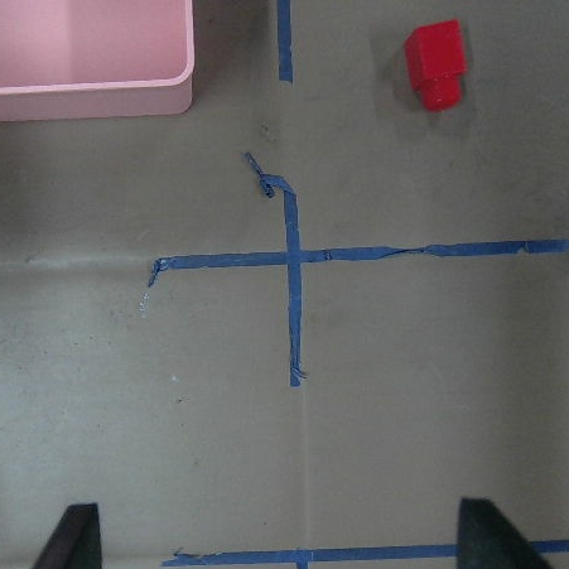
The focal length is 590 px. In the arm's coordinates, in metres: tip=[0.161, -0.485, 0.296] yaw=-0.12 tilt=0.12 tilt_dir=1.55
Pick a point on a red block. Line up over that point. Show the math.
Red block: at (435, 53)
Where the gripper would land: (253, 377)
Error right in the picture ≈ 0.132 m
Error up in the picture ≈ 0.232 m
Picture right, in the arm's axes = (cos(yaw), sin(yaw)) = (cos(-0.12), sin(-0.12)) = (0.993, -0.120)
Picture up, in the arm's axes = (-sin(yaw), cos(yaw)) = (0.120, 0.993)
Move = error right · picture right + error up · picture up = 0.132 · (0.993, -0.120) + 0.232 · (0.120, 0.993) = (0.159, 0.215) m
Goal = tip + move = (0.161, -0.485) + (0.159, 0.215) = (0.320, -0.270) m
Length of the move = √(0.159² + 0.215²) = 0.267 m
Lined up before the move (within 0.02 m)? 0.267 ≥ 0.02, so no
